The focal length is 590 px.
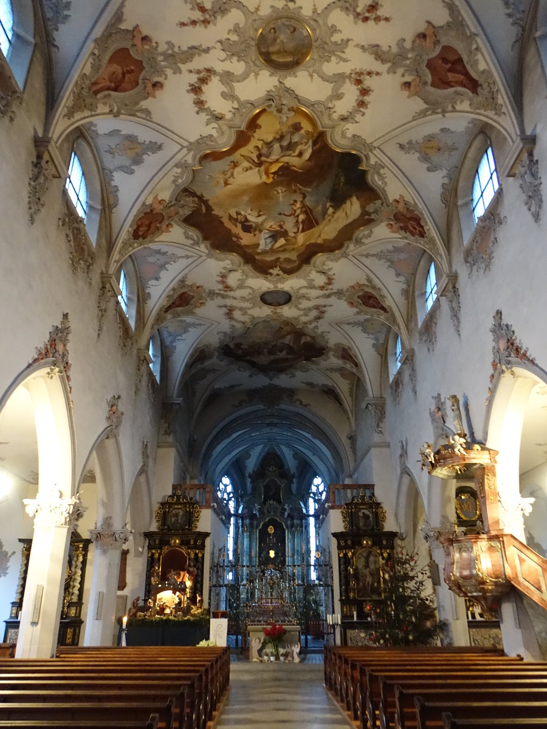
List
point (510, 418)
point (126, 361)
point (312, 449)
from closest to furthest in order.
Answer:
point (510, 418), point (126, 361), point (312, 449)

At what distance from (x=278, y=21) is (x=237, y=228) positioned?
236 inches

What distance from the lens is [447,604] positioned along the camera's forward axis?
1431 centimetres

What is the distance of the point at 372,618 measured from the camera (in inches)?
700

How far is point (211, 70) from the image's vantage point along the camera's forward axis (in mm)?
10938

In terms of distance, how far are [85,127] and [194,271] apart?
592 centimetres

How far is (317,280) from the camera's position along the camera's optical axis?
17.7 metres

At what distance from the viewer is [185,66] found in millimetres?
10828

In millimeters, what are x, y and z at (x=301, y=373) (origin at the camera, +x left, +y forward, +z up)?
(-1173, 24469, -366)

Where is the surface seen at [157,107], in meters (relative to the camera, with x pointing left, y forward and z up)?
(2.26, 11.47, 5.01)

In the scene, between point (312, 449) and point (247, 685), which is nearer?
point (247, 685)

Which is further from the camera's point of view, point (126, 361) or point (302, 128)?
point (126, 361)

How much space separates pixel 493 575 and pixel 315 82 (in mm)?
9376

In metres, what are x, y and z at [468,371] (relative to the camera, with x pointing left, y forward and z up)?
(-3.94, 11.90, -0.14)

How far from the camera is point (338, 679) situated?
1041 centimetres

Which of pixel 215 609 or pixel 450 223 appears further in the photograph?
pixel 215 609

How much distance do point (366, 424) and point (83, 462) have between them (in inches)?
502

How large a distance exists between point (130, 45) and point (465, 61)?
5.77 m

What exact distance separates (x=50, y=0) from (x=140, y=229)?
5.33m

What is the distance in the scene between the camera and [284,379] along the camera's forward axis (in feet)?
82.9

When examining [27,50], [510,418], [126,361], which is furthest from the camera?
[126,361]

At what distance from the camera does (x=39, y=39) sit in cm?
947

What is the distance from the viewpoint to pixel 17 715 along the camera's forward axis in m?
4.31
